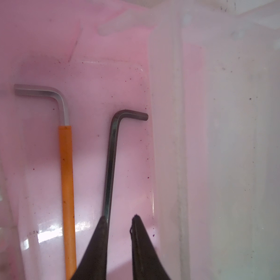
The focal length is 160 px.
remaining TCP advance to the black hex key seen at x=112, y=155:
82mm
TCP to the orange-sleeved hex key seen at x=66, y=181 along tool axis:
51mm
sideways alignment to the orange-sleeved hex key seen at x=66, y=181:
left 46mm
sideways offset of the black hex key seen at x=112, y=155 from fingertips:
left 5mm
